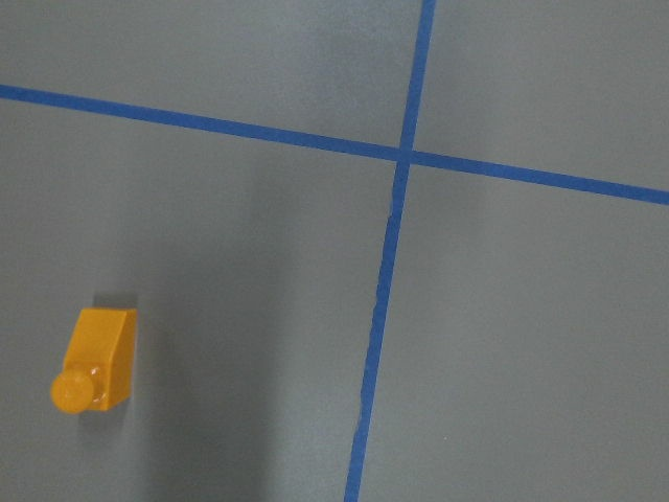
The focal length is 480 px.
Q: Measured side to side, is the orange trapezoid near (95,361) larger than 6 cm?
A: Nope.
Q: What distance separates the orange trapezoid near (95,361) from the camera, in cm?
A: ~30.9 cm.
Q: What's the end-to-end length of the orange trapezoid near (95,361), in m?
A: ~0.066 m.
